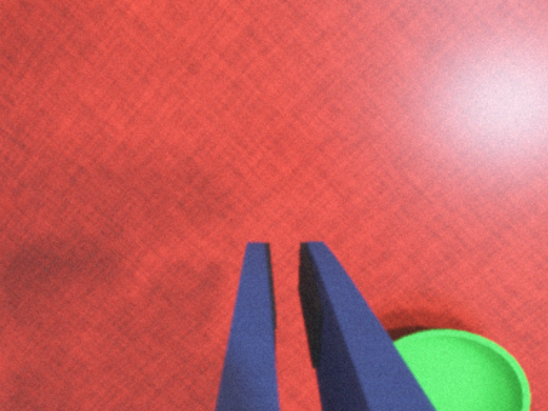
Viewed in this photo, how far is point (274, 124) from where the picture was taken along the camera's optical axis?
19.2cm

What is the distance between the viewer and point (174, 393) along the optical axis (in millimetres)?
242

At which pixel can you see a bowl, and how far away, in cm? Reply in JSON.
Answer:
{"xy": [470, 386], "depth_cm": 22.5}

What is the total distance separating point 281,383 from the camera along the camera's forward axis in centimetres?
23.6

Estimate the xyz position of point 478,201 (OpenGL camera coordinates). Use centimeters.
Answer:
(9.5, 0.2, -19.9)

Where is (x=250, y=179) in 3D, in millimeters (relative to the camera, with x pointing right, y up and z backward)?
(-12, 13, -200)

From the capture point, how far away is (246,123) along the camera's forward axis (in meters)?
0.192

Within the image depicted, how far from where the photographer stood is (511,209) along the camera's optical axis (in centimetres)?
19.9

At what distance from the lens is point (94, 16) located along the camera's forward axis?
180mm

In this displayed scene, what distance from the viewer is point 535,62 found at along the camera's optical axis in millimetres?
179

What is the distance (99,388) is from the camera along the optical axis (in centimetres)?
24.5
